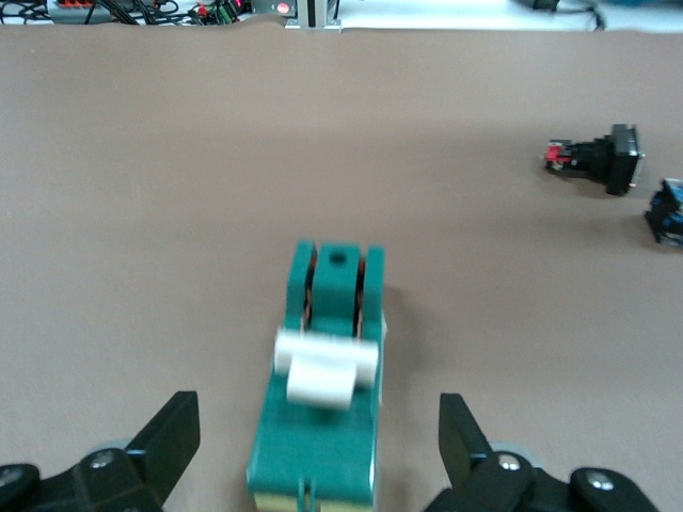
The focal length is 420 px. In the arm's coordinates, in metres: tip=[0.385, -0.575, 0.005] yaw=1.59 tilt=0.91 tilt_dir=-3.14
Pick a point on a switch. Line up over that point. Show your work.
Switch: at (321, 442)
Spot straight below the gripper: (318, 416)
Gap right in the image ≈ 0.002 m
Gap up in the image ≈ -0.016 m
Image right, in the arm's axes = (cos(yaw), sin(yaw)) = (cos(1.59), sin(1.59)) = (-0.019, 1.000)
Image up, in the arm's axes = (-sin(yaw), cos(yaw)) = (-1.000, -0.019)
Move = gap right * image right + gap up * image up = 0.002 * (-0.019, 1.000) + (-0.016) * (-1.000, -0.019) = (0.016, 0.002) m
Target = tip + move = (0.385, -0.575) + (0.016, 0.002) = (0.401, -0.573) m
Distance to move = sqrt(0.016^2 + 0.002^2) = 0.016 m
Already lined up (within 0.02 m)? 0.016 < 0.02, so yes
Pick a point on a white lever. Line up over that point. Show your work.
White lever: at (326, 366)
Spot straight below the gripper: (318, 416)
Gap right in the image ≈ 0.003 m
Gap up in the image ≈ 0.006 m
Image right, in the arm's axes = (cos(yaw), sin(yaw)) = (cos(1.59), sin(1.59)) = (-0.019, 1.000)
Image up, in the arm's axes = (-sin(yaw), cos(yaw)) = (-1.000, -0.019)
Move = gap right * image right + gap up * image up = 0.003 * (-0.019, 1.000) + 0.006 * (-1.000, -0.019) = (-0.006, 0.003) m
Target = tip + move = (0.385, -0.575) + (-0.006, 0.003) = (0.379, -0.572) m
Distance to move = sqrt((-0.006)^2 + 0.003^2) = 0.007 m
Already lined up (within 0.02 m)? 0.007 < 0.02, so yes
